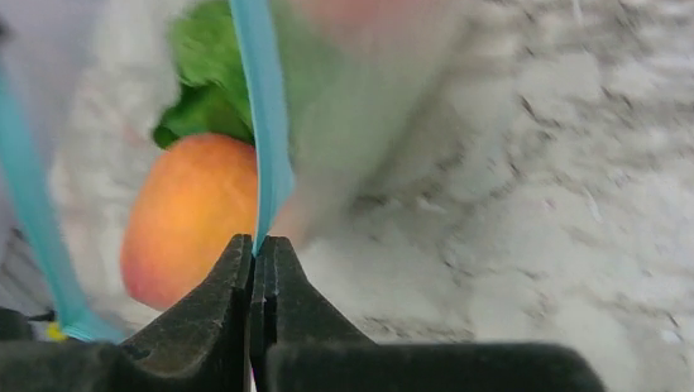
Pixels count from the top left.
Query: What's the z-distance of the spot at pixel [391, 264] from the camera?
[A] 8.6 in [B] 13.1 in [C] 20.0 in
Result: B
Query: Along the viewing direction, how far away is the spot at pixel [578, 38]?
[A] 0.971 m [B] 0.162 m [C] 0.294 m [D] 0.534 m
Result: C
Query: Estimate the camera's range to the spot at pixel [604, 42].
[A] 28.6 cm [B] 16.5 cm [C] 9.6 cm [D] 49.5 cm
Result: A
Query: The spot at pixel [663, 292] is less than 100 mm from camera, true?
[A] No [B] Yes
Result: A
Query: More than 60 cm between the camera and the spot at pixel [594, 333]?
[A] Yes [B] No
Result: B
